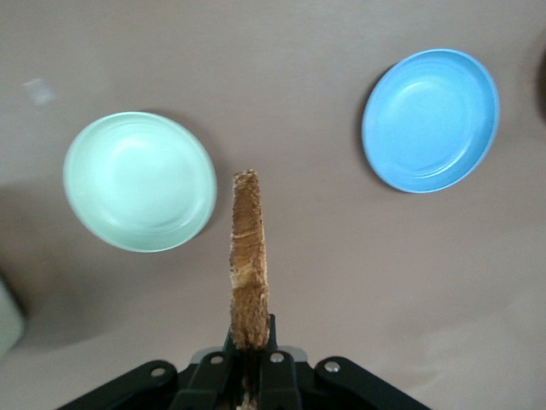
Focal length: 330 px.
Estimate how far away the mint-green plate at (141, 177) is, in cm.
44.1
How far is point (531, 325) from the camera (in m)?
0.625
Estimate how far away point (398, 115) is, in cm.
47.0
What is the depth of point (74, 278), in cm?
51.3
